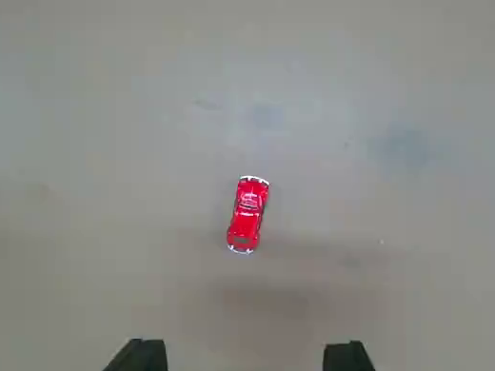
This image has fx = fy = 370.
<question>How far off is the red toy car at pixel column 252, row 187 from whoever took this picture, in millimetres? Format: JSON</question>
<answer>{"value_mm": 528}</answer>
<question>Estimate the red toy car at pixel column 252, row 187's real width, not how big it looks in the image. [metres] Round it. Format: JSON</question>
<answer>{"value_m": 0.04}</answer>
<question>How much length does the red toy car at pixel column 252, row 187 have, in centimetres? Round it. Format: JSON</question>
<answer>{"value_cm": 12}</answer>
